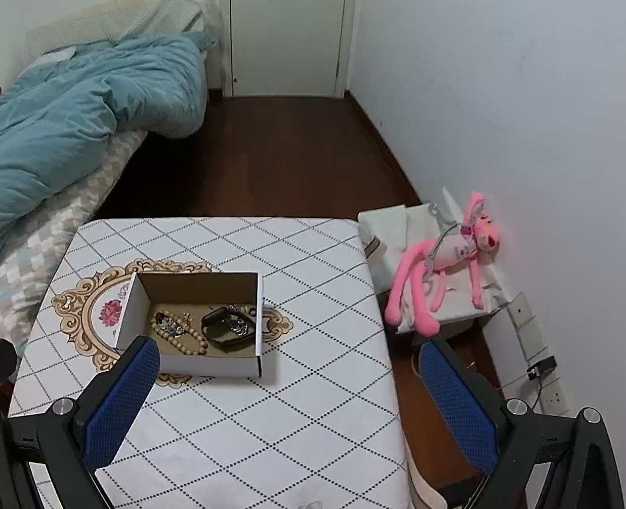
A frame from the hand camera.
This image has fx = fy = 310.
- What's the as-the-crow-flies distance from the surface at (202, 373) to the surface at (169, 364), in cm? Just the number.
= 4.5
- Which one is more in the foreground, the surface at (190, 215) or the surface at (225, 461)?
= surface at (225, 461)
- Kindly provide the distance between the surface at (190, 215) and the surface at (270, 443). Use cm. Just the number.
= 109.1
- Tell me the distance between the camera and the surface at (257, 235). Use cm. Just the number.
= 55.4
- Report the depth value at the surface at (270, 443). Use cm. Just the number.
= 32.5
- i need the depth for the surface at (202, 373)
Use cm. Just the number.
= 36.1
